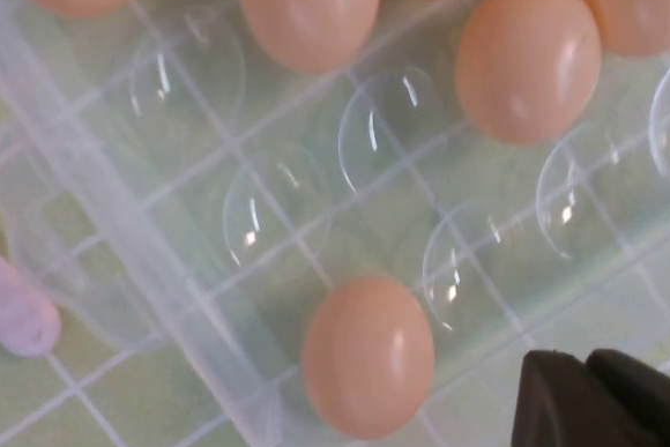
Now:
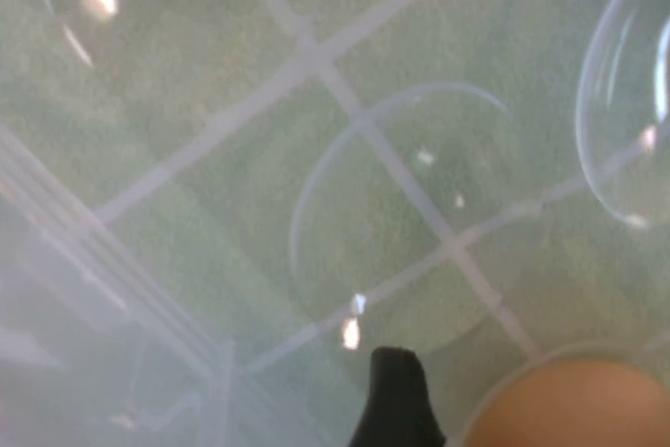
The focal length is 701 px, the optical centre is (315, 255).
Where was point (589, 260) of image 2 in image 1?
[364, 241]
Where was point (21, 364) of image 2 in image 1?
[79, 296]
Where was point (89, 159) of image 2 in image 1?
[135, 182]
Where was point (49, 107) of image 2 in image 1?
[122, 157]
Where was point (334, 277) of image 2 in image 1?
[244, 248]
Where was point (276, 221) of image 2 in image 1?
[217, 215]
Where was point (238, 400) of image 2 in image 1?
[192, 324]
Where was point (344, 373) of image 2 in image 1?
[249, 308]
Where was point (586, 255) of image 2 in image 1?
[363, 239]
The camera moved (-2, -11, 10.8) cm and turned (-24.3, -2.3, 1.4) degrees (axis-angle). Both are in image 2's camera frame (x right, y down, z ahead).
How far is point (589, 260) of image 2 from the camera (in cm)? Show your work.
Match in image 1: (364, 241)
Lens distortion: small
With the camera's turn undone = (364, 241) rotated by (24.3, 2.3, -1.4) degrees = (395, -81)
Disparity in y = -81 - 260 = -341 px
Pixels from centre = -81 - 255 = -336 px
Depth = (focal length * move down - pixels from centre * move ahead) / disparity = (701 * (-11) - (-336) * 10.8) / (-341) = (-7711 - (-3628.8)) / (-341) = -4082.2 / (-341) = 12.0 cm
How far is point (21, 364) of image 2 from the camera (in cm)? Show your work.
Match in image 1: (79, 296)
Lens distortion: small
With the camera's turn undone = (79, 296) rotated by (24.3, 2.3, -1.4) degrees = (93, -6)
Disparity in y = -6 - 364 = -370 px
Pixels from centre = -6 - 255 = -261 px
Depth = (focal length * move down - pixels from centre * move ahead) / disparity = (701 * (-11) - (-261) * 10.8) / (-370) = (-7711 - (-2818.8)) / (-370) = -4892.2 / (-370) = 13.2 cm
